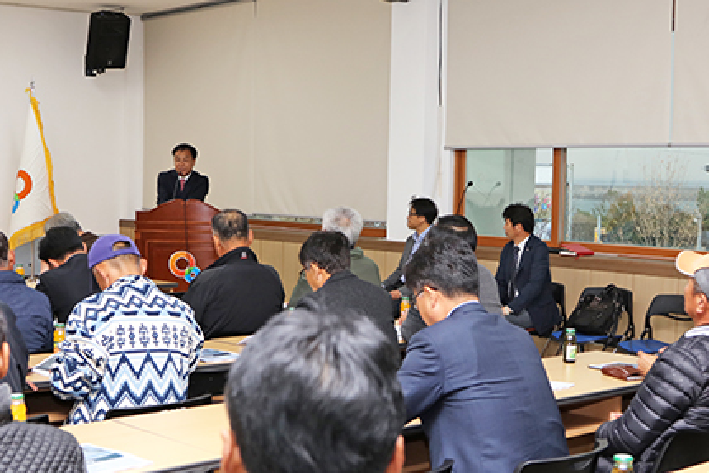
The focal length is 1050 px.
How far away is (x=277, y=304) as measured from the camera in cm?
572

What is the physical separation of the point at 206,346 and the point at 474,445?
7.80ft

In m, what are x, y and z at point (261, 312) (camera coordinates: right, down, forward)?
(-0.50, 0.41, 5.66)

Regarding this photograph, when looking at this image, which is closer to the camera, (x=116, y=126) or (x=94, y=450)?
(x=94, y=450)

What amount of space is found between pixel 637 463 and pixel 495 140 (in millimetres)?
4932

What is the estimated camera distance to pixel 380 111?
8947 millimetres

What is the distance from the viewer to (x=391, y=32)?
872cm

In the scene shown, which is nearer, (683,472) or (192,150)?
(683,472)

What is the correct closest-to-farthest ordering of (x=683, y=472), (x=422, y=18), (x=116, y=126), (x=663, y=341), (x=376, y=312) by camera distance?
(x=683, y=472) < (x=376, y=312) < (x=663, y=341) < (x=422, y=18) < (x=116, y=126)

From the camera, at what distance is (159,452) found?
317cm

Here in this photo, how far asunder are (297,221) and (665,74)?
4001 mm

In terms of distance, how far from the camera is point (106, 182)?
11734 millimetres

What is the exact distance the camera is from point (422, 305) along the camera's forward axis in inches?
133

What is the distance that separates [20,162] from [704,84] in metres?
7.08

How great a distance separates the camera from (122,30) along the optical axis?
1116cm

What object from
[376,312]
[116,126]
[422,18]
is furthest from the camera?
[116,126]

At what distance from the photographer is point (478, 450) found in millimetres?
3105

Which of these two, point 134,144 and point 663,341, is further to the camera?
point 134,144

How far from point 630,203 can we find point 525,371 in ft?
15.1

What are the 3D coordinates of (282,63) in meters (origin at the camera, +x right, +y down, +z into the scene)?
(-0.67, -1.60, 9.90)

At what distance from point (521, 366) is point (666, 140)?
4264 mm

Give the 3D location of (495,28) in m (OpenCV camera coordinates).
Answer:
(1.05, -1.54, 7.98)

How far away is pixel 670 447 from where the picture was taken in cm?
326
